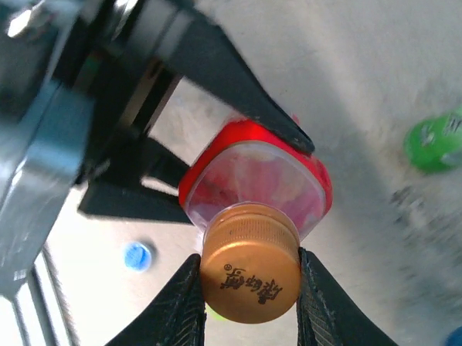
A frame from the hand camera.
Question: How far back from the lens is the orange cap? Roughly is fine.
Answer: 81 millimetres

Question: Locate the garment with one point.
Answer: The camera can't see the garment from here.

